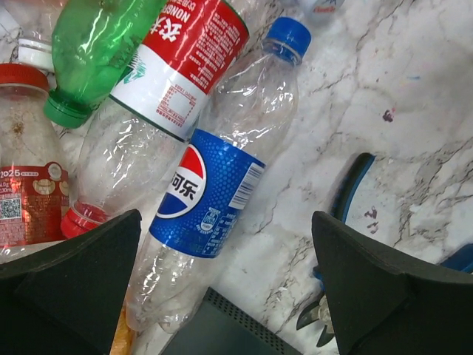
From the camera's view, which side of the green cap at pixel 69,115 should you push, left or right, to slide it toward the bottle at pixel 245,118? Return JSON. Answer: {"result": "left"}
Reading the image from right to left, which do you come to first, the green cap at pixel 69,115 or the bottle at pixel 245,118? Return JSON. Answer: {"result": "the bottle"}
